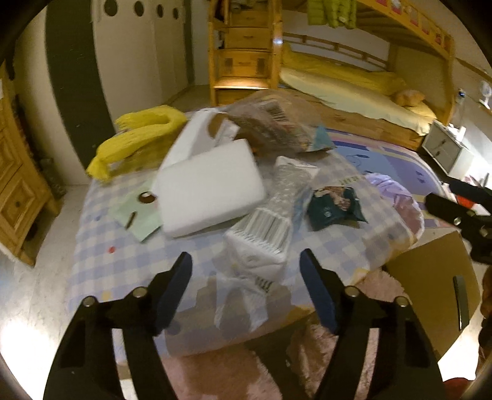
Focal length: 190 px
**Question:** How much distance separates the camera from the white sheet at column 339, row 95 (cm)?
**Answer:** Approximately 105.3 cm.

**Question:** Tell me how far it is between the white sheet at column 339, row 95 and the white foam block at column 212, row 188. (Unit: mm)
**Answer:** Looks like 1378 mm.

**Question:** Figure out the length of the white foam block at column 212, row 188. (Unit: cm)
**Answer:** 10.0 cm or so.

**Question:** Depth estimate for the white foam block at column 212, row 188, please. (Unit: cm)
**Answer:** Somewhere near 16.7 cm.

